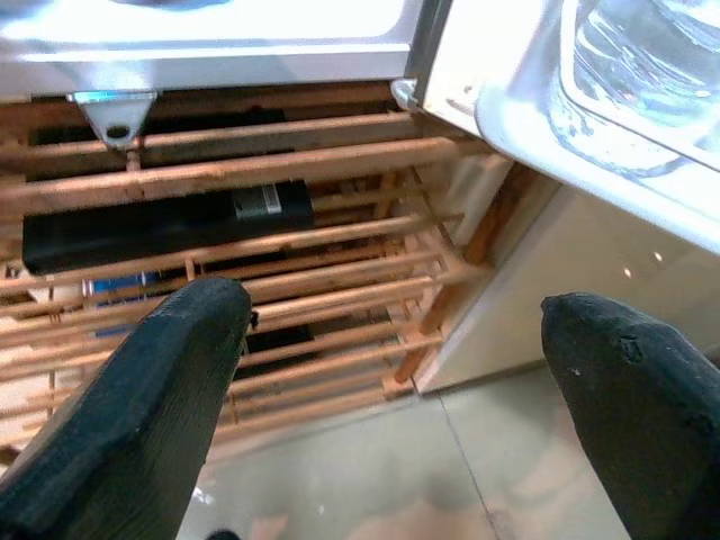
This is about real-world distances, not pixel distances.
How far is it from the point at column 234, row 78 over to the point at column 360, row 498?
About 713 mm.
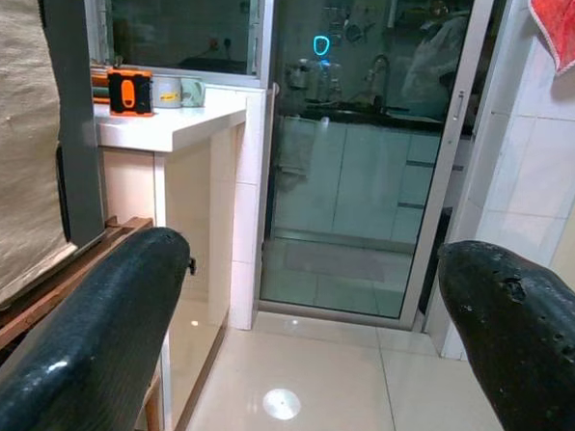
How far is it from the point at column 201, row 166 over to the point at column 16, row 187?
About 476 mm.
